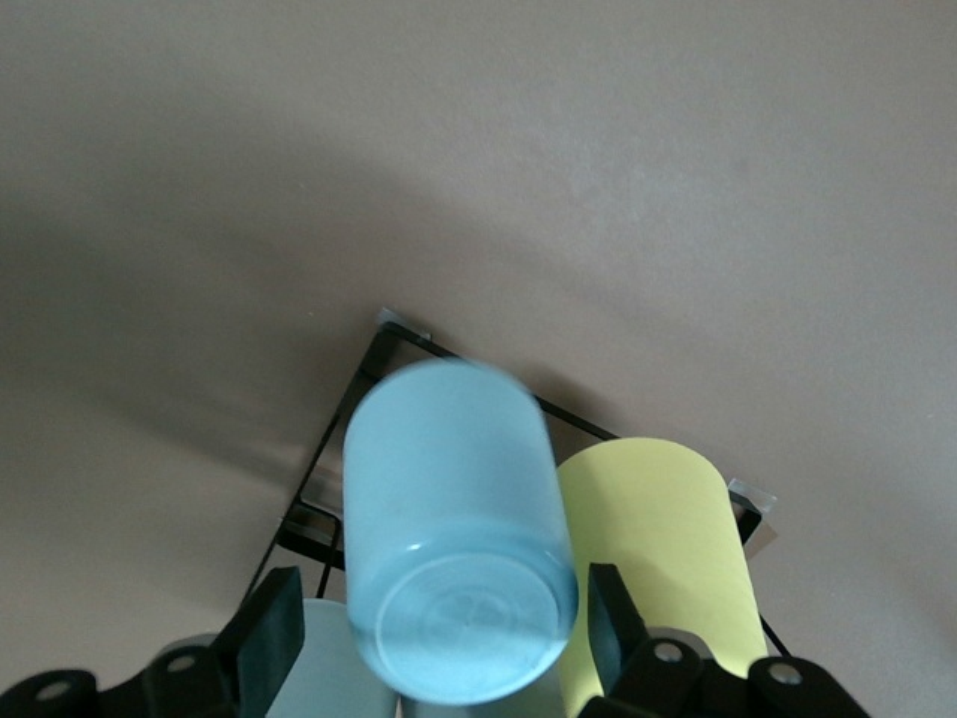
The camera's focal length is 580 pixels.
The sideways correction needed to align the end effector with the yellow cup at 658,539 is six centimetres to the right.
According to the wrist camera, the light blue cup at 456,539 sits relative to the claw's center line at two centimetres up.
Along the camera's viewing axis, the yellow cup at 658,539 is eighteen centimetres out.
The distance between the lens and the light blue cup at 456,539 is fourteen centimetres.
